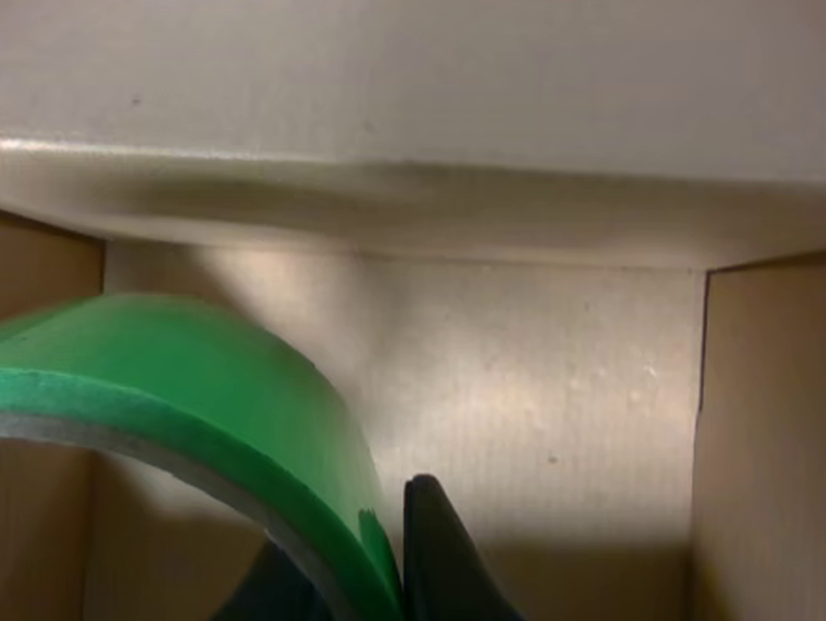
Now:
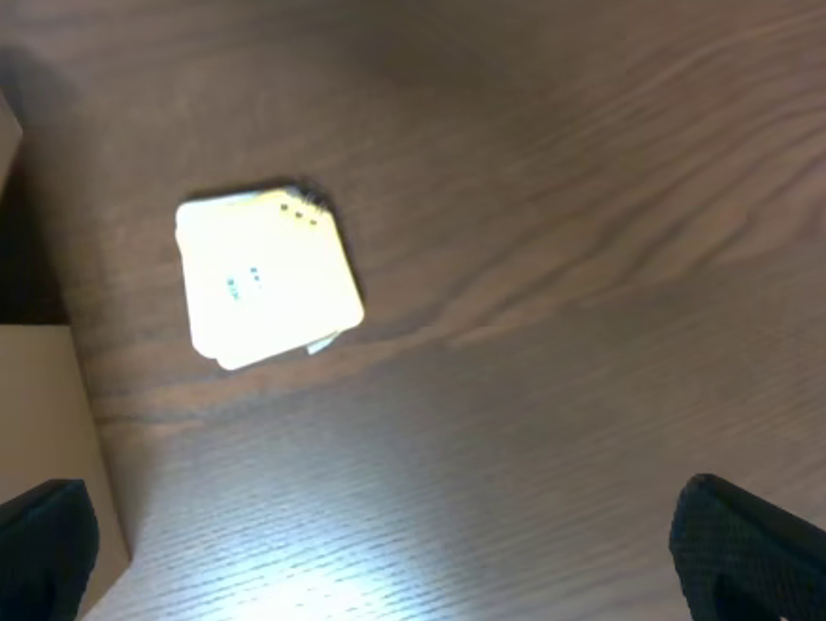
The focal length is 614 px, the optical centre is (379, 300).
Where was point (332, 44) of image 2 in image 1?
out of view
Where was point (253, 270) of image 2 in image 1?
out of view
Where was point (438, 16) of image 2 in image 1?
out of view
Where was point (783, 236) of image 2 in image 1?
out of view
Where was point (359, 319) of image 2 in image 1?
out of view
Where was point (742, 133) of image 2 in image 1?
out of view
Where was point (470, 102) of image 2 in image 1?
out of view
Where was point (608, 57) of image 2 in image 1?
out of view
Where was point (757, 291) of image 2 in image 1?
out of view
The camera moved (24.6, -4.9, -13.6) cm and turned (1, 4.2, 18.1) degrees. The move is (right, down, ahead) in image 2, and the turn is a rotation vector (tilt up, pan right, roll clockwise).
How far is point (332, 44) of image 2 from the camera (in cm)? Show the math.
Match in image 1: out of view, so can't triangulate
Estimated depth ≈ 33.7 cm
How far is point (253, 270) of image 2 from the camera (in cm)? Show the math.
Match in image 1: out of view, so can't triangulate
Estimated depth ≈ 31.3 cm
